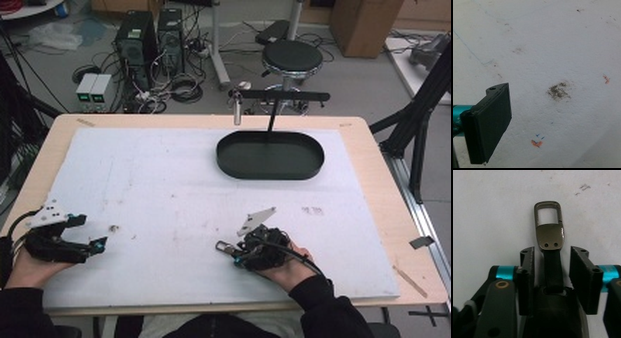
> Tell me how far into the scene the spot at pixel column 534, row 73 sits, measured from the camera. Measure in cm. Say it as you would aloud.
seventeen centimetres
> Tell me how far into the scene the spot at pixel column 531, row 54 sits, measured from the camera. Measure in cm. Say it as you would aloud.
nineteen centimetres
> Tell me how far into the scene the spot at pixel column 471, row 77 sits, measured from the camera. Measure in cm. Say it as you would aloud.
seventeen centimetres
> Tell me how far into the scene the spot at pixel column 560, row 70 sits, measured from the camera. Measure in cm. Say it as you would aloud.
seventeen centimetres
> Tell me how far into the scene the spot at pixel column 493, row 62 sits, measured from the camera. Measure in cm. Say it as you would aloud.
eighteen centimetres
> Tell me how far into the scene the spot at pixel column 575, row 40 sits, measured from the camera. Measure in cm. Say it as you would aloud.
twenty centimetres
